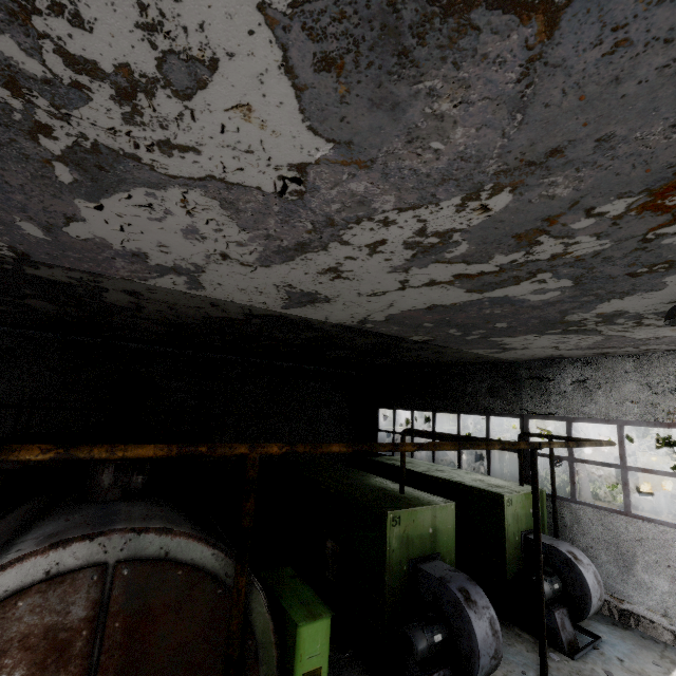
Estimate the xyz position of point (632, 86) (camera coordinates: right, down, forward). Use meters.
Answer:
(1.68, -1.44, 1.93)

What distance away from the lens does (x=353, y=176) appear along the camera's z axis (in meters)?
2.84

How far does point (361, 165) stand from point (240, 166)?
3.29 feet

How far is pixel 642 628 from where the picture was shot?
835 cm

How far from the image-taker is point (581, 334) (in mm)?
7566

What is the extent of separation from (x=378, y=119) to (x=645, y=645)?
40.4 ft

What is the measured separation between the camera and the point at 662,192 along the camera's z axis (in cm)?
279

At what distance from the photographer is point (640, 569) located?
8.55m

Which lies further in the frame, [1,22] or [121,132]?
[121,132]

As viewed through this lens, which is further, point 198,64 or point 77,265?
point 77,265

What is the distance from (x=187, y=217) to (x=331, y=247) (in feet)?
5.35

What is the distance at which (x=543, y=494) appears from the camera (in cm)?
973

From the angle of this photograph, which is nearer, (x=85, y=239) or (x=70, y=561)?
(x=70, y=561)

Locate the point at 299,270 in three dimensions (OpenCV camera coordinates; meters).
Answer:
(-0.56, -0.98, 4.94)

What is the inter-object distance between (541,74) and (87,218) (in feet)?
14.4

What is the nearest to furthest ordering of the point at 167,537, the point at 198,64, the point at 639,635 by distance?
the point at 198,64
the point at 167,537
the point at 639,635

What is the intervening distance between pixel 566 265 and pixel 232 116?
13.5 feet

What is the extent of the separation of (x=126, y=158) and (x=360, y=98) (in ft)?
6.60

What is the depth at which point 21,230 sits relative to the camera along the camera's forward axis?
4.22 metres

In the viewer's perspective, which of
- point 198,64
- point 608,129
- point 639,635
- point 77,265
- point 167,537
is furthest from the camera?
point 639,635

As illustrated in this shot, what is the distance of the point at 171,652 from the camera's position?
3.26m

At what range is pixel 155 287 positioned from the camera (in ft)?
20.2

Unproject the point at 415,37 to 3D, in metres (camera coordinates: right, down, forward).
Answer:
(0.40, -1.55, 1.75)
